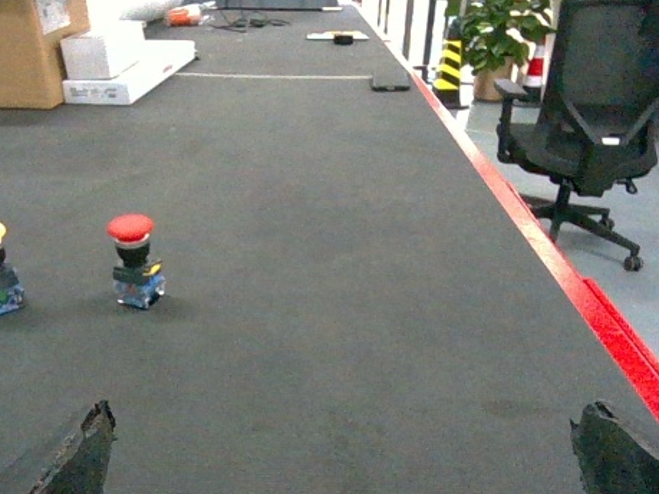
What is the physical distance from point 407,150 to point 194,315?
0.565m

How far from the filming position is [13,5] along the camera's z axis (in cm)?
102.9

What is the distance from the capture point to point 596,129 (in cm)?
207.3

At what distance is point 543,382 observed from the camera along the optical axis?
449 mm

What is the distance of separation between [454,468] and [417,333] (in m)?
0.150

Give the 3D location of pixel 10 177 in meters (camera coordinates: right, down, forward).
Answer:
(-0.453, -0.099, 0.798)

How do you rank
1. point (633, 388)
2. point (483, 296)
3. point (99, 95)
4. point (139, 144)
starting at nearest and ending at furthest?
point (633, 388) → point (483, 296) → point (139, 144) → point (99, 95)

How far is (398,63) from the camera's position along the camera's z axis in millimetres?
1611

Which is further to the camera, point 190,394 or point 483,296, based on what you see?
point 483,296

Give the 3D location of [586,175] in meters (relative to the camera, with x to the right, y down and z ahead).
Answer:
(0.897, -0.245, 2.111)

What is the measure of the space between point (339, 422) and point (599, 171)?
1.977 meters

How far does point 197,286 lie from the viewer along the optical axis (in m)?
0.549

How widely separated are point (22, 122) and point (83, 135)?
15.7 centimetres

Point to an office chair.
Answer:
(609,62)

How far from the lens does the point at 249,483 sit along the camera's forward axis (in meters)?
0.345

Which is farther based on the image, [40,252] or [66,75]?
[66,75]

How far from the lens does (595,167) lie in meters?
2.091

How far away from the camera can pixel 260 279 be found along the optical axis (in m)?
0.572
